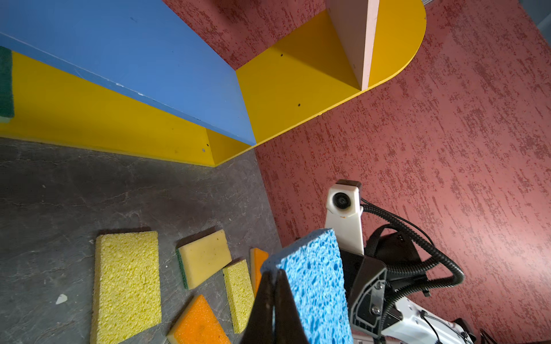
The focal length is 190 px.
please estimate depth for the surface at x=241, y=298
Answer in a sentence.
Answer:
The surface at x=241, y=298 sits about 0.429 m away.
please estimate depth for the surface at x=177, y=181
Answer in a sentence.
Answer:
The surface at x=177, y=181 sits about 0.403 m away.
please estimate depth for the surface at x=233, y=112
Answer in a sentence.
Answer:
The surface at x=233, y=112 sits about 0.415 m away.
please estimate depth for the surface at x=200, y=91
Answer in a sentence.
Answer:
The surface at x=200, y=91 sits about 0.327 m away.
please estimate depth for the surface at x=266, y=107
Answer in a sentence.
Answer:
The surface at x=266, y=107 sits about 0.466 m away.
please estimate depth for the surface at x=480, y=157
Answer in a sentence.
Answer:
The surface at x=480, y=157 sits about 0.584 m away.
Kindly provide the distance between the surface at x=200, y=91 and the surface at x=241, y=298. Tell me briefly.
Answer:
approx 0.406 m
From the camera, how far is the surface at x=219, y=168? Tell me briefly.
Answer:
About 0.554 m.
